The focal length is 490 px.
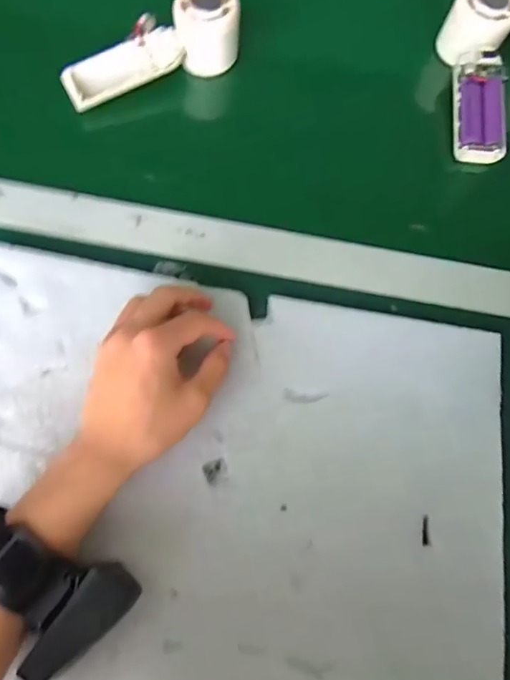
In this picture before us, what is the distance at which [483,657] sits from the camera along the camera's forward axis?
1.027ft

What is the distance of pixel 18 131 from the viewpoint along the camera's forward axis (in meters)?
0.527

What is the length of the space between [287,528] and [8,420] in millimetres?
204

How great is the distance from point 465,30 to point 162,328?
1.311ft

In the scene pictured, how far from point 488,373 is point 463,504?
0.315 ft

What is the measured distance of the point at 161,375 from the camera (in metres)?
0.297

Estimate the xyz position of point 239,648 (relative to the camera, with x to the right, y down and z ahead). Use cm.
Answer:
(-1.0, 18.7, 30.0)

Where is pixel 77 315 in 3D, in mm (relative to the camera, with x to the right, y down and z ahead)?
(-135, -19, 361)

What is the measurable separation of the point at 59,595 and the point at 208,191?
514 millimetres

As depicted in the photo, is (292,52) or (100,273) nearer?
(100,273)

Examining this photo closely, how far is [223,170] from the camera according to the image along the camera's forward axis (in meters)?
0.647

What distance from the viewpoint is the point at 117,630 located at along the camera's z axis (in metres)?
0.289

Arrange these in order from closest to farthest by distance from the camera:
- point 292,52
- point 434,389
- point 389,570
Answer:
point 389,570, point 434,389, point 292,52

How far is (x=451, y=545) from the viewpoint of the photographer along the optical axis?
0.334m

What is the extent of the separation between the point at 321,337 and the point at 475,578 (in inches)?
7.33

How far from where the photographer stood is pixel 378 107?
59.6 cm

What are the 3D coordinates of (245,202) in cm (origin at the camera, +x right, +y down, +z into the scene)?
(-1.4, -18.8, 66.1)

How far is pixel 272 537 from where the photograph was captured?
32.5 centimetres

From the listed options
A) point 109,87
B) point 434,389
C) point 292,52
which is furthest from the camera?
point 292,52

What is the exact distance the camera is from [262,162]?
2.122 feet

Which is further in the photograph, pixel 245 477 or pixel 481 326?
pixel 481 326

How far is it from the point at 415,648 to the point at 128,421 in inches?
8.93

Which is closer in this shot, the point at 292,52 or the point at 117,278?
the point at 117,278
